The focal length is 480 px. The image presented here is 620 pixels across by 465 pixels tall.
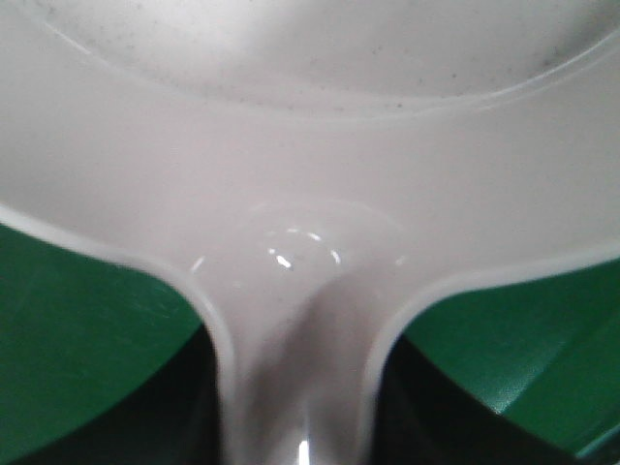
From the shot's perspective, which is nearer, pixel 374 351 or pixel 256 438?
pixel 256 438

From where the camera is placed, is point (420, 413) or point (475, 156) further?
point (475, 156)

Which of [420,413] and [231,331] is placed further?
[231,331]

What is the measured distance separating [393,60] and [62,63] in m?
0.083

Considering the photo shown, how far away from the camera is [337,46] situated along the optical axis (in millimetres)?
121

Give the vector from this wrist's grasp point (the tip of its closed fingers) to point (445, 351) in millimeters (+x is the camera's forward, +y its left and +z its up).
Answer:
(64, -57, -23)

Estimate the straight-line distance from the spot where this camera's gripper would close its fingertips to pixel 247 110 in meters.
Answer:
0.060

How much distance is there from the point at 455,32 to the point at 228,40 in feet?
0.189

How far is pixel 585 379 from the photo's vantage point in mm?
185

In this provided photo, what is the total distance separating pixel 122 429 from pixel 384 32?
0.336 ft

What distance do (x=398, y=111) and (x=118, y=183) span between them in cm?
7.4

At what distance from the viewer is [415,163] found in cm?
12.1

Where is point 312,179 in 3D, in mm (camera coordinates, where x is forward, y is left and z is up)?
(121, -4, 8)

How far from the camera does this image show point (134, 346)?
19.3cm

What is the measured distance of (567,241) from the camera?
0.389 feet

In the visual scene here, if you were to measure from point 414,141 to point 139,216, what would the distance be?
0.072 m

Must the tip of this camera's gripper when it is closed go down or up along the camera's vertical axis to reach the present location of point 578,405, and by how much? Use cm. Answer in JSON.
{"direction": "down", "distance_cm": 4.7}

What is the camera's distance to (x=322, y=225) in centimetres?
11.4

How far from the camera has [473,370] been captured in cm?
18.7

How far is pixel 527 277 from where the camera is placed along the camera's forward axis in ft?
0.491

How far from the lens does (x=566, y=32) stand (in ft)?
0.410

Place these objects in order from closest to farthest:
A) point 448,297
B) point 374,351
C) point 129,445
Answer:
point 129,445
point 374,351
point 448,297

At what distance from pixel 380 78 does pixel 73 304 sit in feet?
0.453

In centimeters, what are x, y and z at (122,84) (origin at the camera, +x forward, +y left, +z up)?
(12.1, 4.3, 3.2)

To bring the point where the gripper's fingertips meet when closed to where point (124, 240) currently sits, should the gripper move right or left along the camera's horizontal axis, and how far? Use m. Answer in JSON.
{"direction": "left", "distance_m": 0.039}

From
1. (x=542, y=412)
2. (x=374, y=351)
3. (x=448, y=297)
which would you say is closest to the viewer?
(x=374, y=351)

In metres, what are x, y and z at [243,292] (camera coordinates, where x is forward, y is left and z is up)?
(0.107, 0.012, -0.018)
